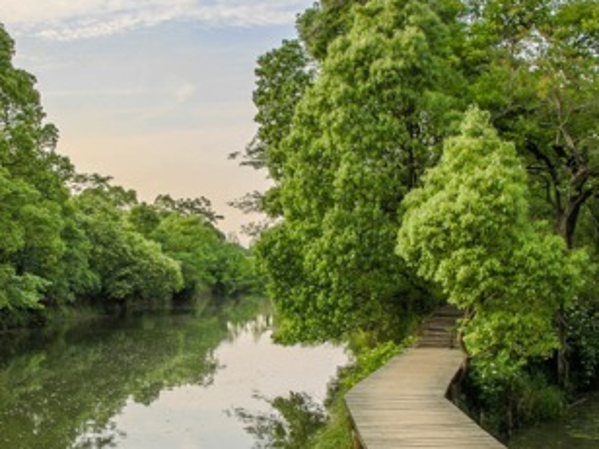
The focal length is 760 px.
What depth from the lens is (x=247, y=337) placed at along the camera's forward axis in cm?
3430

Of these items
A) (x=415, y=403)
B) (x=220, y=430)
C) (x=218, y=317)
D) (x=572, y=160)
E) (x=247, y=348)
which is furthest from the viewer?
(x=218, y=317)

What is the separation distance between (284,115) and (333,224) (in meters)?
6.27

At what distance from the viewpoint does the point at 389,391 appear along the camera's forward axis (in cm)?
1058

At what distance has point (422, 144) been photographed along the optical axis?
15651 millimetres

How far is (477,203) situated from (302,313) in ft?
19.6

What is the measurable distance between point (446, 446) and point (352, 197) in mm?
8036

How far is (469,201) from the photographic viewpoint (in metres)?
11.5

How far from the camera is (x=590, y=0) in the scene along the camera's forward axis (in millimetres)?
16925

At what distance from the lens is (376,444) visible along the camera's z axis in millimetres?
7856

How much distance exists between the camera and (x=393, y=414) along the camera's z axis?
30.1 feet

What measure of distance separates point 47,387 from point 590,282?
12984 mm

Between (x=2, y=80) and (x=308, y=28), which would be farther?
(x=2, y=80)

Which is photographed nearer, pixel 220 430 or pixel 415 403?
pixel 415 403

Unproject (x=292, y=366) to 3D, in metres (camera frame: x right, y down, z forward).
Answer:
(-0.22, 4.38, 23.39)

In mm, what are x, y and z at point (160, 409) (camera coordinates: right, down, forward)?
(-3009, 3994, 16286)

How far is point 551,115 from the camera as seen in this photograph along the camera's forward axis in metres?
16.1

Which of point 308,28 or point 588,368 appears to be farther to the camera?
point 308,28

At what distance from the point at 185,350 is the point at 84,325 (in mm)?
13132

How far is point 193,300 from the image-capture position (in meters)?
66.3

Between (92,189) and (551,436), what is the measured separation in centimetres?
5153

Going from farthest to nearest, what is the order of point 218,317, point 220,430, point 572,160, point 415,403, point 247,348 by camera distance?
point 218,317
point 247,348
point 572,160
point 220,430
point 415,403

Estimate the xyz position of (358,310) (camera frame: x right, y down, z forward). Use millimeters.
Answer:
(1238, 1795, 15962)
